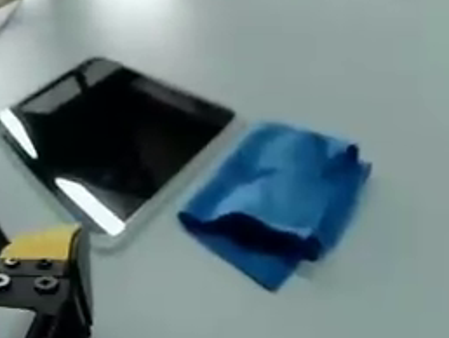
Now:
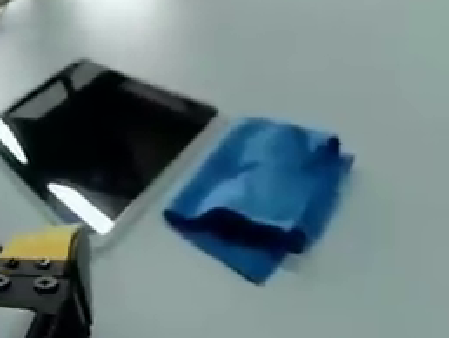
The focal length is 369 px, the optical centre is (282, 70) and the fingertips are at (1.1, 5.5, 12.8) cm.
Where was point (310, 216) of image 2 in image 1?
[327, 224]
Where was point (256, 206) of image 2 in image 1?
[274, 212]
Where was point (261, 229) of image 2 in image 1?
[278, 235]
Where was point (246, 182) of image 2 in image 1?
[263, 188]
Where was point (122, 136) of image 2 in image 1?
[132, 134]
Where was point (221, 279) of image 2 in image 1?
[234, 284]
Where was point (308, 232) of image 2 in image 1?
[324, 240]
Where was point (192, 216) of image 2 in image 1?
[207, 220]
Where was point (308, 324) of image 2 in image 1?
[320, 333]
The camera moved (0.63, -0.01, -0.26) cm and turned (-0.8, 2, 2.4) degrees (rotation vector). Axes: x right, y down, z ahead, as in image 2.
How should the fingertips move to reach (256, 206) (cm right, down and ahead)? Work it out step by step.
Match in image 1: (274, 212)
Lens distortion: too large to triangulate
Depth: about 20.4 cm
Right of the camera: about -1.5 cm
Down from the camera: about 7.9 cm
Offset = (right, down, depth) - fingertips = (-1.5, 7.9, 20.4) - (1.1, 5.5, 12.8) = (-2.6, 2.4, 7.6) cm
Between the fingers? no
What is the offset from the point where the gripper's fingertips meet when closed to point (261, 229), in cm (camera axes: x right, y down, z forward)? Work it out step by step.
Match in image 1: (278, 235)
Lens distortion: too large to triangulate
Depth: about 19.8 cm
Right of the camera: about -1.2 cm
Down from the camera: about 9.1 cm
Offset = (right, down, depth) - fingertips = (-1.2, 9.1, 19.8) - (1.1, 5.5, 12.8) = (-2.3, 3.6, 7.0) cm
Between the fingers? no
